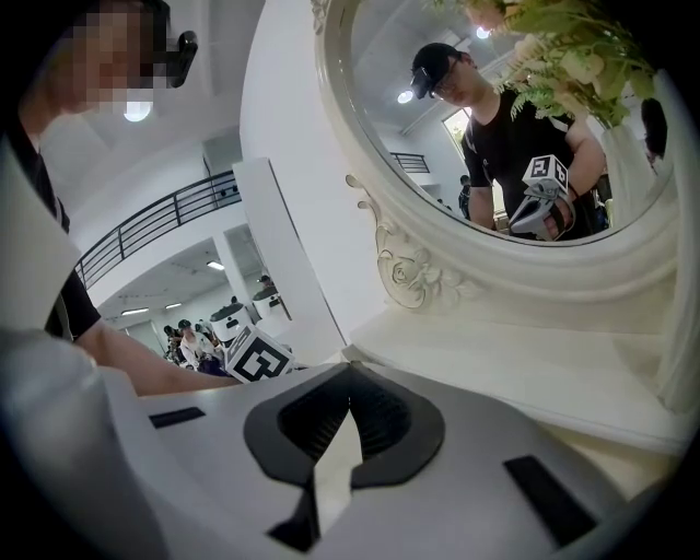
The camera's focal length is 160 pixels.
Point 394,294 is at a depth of 14 inches.
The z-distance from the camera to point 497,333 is 7 inches.
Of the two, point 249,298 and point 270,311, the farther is point 249,298.
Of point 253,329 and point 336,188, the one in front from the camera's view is point 253,329.
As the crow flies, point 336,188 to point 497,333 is 19 inches.
